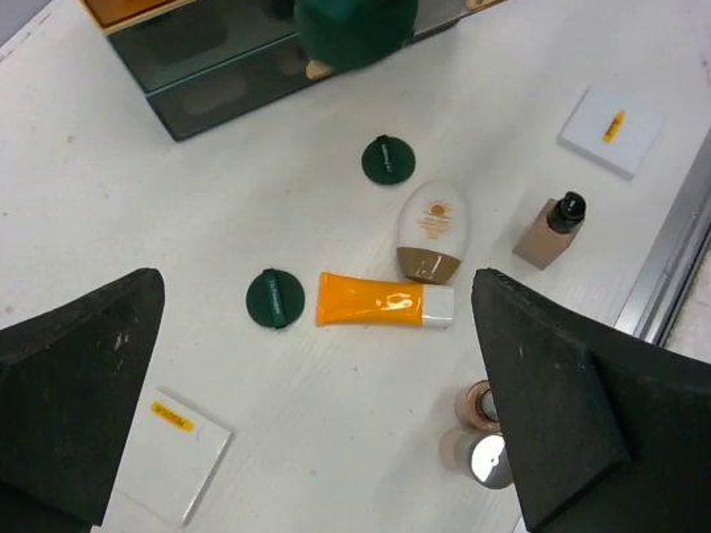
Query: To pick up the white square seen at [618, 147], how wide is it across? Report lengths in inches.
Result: 3.0 in
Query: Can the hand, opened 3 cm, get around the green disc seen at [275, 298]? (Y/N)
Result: N
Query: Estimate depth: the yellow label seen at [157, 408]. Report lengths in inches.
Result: 16.3 in
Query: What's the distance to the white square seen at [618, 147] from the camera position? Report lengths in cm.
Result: 48.3 cm
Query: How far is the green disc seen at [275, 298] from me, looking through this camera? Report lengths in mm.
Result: 446 mm
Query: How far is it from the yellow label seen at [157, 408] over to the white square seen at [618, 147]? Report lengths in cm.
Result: 47.2 cm
